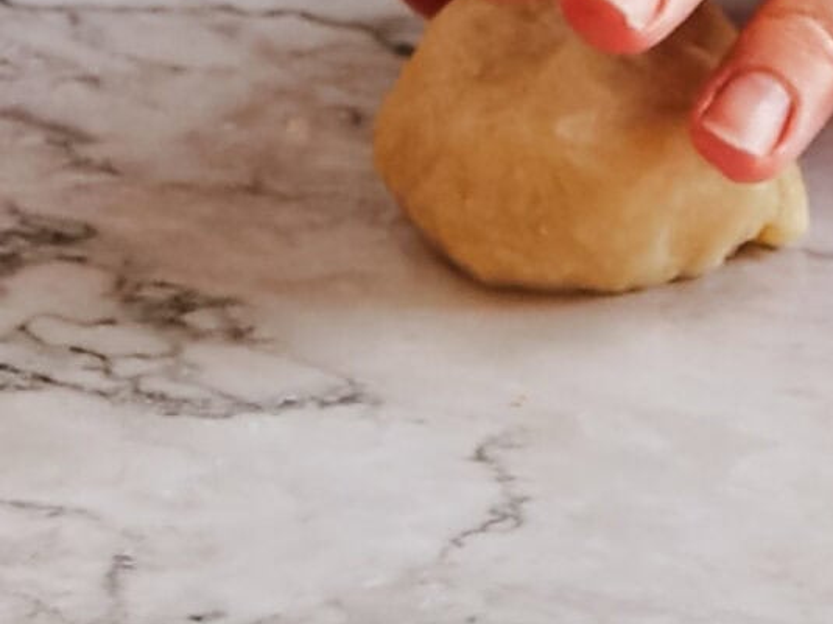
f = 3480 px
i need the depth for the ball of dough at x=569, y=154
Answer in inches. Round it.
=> About 19in.
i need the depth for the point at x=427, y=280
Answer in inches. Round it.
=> About 19in.
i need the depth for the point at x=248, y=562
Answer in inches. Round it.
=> About 18in.
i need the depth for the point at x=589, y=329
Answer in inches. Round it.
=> About 19in.
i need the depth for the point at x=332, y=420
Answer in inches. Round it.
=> About 18in.
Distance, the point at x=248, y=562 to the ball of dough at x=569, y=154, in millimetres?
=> About 73mm.
